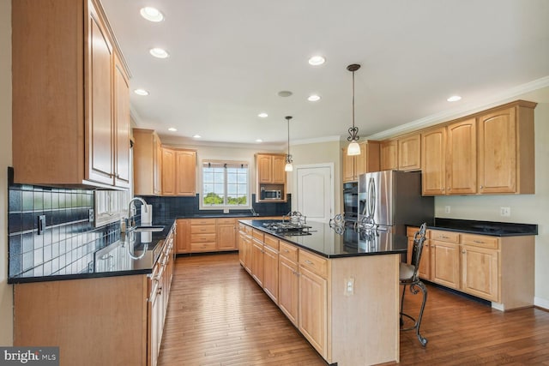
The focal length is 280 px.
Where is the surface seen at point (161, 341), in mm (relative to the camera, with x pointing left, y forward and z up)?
(1024, 2510, -1441)

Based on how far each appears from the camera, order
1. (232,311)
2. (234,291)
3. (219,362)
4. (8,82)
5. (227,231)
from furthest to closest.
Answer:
1. (227,231)
2. (234,291)
3. (232,311)
4. (219,362)
5. (8,82)

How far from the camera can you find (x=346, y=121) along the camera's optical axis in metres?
4.91

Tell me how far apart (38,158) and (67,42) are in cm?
60

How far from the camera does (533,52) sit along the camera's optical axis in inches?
101

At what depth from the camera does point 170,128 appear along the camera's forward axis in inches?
213

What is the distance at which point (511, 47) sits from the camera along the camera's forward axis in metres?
2.46

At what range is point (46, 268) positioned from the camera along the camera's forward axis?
163 centimetres

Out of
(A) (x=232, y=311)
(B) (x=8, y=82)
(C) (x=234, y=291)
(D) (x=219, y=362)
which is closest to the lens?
(B) (x=8, y=82)

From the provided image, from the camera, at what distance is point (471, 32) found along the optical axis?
2207 mm

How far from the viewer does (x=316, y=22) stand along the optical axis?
2086 mm

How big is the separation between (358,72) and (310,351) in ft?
8.95

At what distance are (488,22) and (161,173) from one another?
18.9 ft

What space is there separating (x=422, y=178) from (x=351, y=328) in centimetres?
320

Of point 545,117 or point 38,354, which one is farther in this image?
point 545,117

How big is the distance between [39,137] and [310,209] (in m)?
5.52

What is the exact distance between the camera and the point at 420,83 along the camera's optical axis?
3221mm

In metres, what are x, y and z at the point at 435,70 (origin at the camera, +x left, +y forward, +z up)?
(-1.68, 2.88, 1.17)

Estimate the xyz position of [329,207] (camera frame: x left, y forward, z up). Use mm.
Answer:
(-1231, 6148, -553)

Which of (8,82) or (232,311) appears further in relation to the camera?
(232,311)

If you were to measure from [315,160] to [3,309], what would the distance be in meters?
5.62

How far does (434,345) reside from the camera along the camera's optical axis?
2.43 metres

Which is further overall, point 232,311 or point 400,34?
point 232,311
